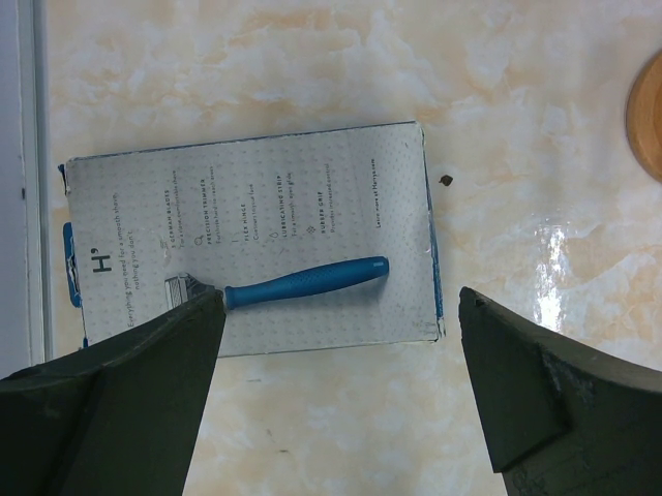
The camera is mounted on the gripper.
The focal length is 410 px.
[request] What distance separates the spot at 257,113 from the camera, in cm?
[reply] Approx. 23.7 cm.
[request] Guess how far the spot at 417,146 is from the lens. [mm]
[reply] Approx. 202 mm.
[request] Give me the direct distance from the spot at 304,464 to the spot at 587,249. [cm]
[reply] Approx. 21.4 cm.
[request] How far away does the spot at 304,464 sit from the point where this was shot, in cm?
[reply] Approx. 25.0 cm.
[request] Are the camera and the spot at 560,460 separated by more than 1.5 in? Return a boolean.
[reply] True
